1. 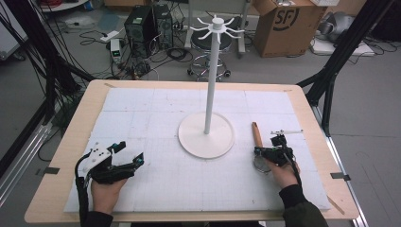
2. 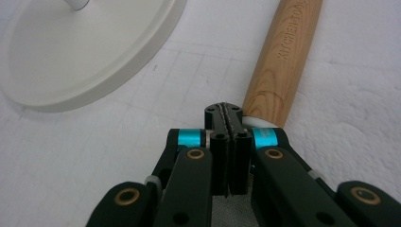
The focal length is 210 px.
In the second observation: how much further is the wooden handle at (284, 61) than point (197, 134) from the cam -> 0.022 m
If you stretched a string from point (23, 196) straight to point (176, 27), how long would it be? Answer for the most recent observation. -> 0.160 m
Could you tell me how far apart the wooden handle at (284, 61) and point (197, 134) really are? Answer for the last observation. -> 0.061 m
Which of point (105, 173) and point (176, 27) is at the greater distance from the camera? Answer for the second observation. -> Point (176, 27)
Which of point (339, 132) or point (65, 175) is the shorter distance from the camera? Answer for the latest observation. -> Point (339, 132)
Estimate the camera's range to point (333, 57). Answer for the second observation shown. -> 0.109 m
